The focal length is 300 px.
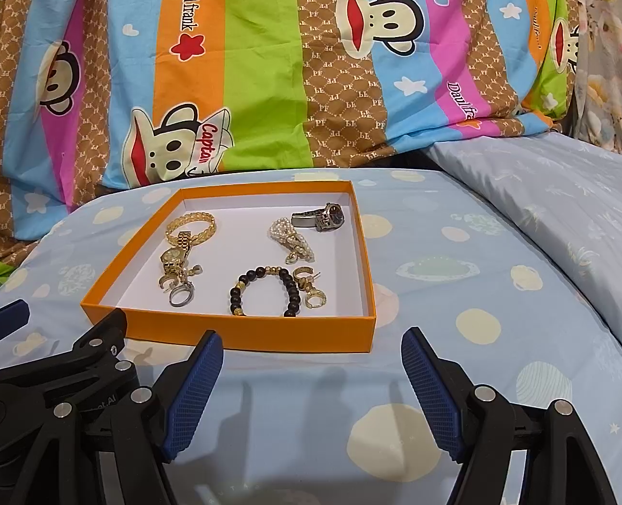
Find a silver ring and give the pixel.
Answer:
(181, 296)

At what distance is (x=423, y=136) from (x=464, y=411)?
497 millimetres

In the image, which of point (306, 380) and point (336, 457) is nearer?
point (336, 457)

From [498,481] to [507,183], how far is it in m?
0.375

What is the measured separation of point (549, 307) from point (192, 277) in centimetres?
30.7

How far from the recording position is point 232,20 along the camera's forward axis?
1.455 ft

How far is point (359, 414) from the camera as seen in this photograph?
0.140 m

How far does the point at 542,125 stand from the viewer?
56.1cm

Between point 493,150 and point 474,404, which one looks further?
point 493,150

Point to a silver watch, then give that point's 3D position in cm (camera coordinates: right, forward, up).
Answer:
(323, 217), at (1.2, 29.1, 3.4)

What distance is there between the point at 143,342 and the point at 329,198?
244 mm

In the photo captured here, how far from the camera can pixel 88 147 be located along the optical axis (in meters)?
0.469

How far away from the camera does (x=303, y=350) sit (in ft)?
0.571

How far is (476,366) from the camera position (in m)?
0.156

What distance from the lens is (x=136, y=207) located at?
1.229 ft

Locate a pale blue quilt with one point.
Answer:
(599,224)

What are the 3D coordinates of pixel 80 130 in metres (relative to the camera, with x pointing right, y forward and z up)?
(-0.503, 0.463, 0.270)

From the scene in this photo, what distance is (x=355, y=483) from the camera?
0.355 ft

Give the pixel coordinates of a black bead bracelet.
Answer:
(265,292)

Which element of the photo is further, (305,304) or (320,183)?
(320,183)

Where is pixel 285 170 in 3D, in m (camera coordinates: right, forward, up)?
(-0.041, 0.458, 0.129)

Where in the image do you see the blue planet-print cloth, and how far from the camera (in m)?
(479, 321), 0.186 m

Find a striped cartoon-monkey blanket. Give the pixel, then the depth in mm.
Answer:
(262,56), 462 mm
